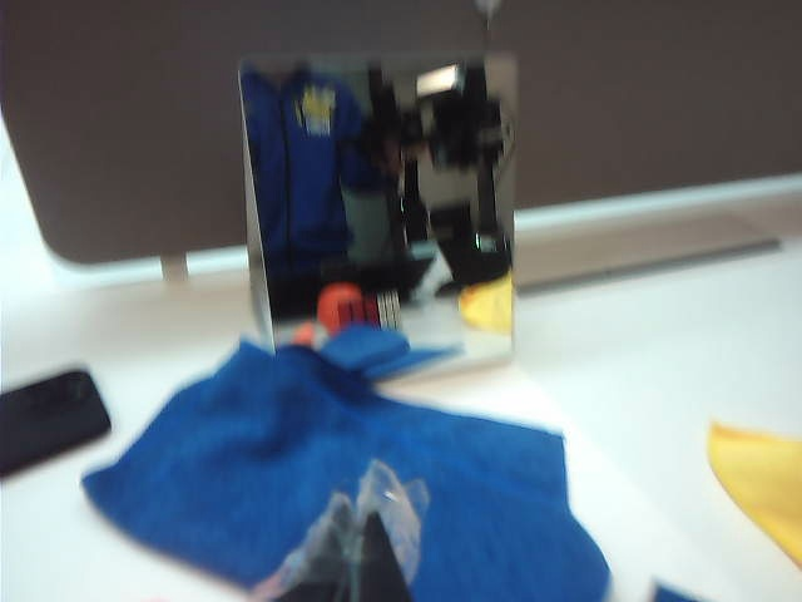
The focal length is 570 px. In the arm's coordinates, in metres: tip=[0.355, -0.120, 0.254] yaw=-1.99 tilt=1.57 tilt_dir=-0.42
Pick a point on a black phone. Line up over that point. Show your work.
Black phone: pixel (48, 417)
Spot straight below the gripper: below the image
Error right in the image ≈ -0.244 m
Error up in the image ≈ 0.241 m
Image right, in the arm's axes = (cos(yaw), sin(yaw)) = (cos(-1.99), sin(-1.99)) = (-0.407, -0.913)
Image up, in the arm's axes = (-sin(yaw), cos(yaw)) = (0.913, -0.407)
Move = error right × image right + error up × image up = -0.244 × (-0.407, -0.913) + 0.241 × (0.913, -0.407) = (0.319, 0.125) m
Target = tip + move = (0.355, -0.120) + (0.319, 0.125) = (0.674, 0.005) m
Distance to move = √(0.319² + 0.125²) = 0.343 m
Lined up before the move (within 0.02 m)? 0.343 ≥ 0.02, so no
